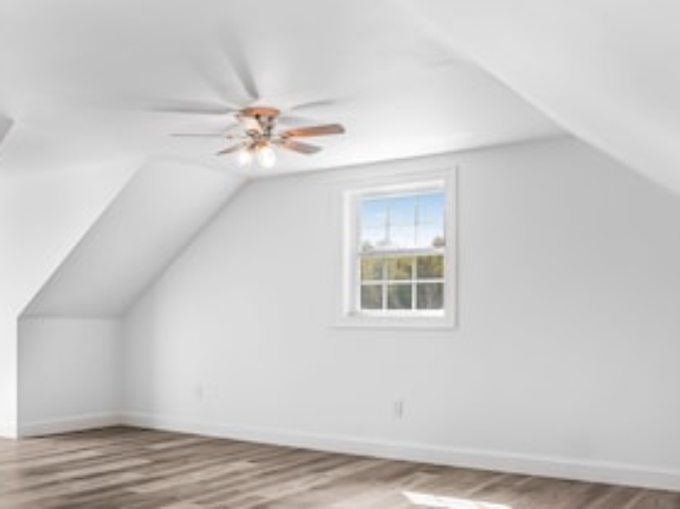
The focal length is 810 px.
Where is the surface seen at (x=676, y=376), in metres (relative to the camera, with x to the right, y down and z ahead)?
(2.08, 0.78, 5.43)

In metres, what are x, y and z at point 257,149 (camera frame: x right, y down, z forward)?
(-0.54, -0.66, 5.15)

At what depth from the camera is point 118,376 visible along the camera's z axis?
7941 millimetres

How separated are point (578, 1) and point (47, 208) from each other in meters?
5.73

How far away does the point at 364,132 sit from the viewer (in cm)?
560

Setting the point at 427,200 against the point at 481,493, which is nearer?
the point at 481,493

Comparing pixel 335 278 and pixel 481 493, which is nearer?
pixel 481 493

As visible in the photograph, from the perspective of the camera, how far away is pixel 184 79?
433cm

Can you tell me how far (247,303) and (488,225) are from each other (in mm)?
2282

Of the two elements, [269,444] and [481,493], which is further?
[269,444]

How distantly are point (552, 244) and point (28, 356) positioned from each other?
4475mm

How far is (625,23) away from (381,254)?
482 cm

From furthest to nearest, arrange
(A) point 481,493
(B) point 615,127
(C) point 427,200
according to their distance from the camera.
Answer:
1. (C) point 427,200
2. (A) point 481,493
3. (B) point 615,127

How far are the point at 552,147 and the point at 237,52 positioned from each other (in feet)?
9.21

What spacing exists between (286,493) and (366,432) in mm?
1668

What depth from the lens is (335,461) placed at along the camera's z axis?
615 cm

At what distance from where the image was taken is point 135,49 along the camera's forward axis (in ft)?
12.6

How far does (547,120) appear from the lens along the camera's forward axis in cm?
535

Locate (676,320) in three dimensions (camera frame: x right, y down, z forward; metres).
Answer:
(2.08, 0.43, 5.46)

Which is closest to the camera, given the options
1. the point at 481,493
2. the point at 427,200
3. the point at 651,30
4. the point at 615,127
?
the point at 651,30

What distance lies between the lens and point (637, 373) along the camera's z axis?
5.55 meters

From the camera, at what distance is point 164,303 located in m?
7.74

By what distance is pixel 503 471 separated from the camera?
5877 mm
